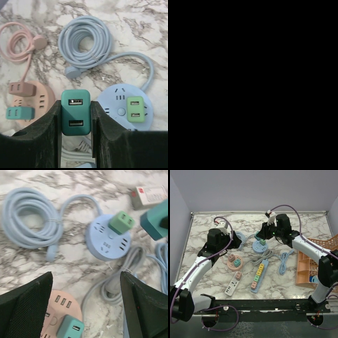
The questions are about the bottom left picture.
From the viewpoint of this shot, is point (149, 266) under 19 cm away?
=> No.
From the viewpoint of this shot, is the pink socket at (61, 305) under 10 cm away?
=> No.
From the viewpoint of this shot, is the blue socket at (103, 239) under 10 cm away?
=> No.
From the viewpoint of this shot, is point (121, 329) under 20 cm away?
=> No.
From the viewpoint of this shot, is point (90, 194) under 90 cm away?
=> Yes.
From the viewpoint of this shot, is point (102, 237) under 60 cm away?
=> Yes.
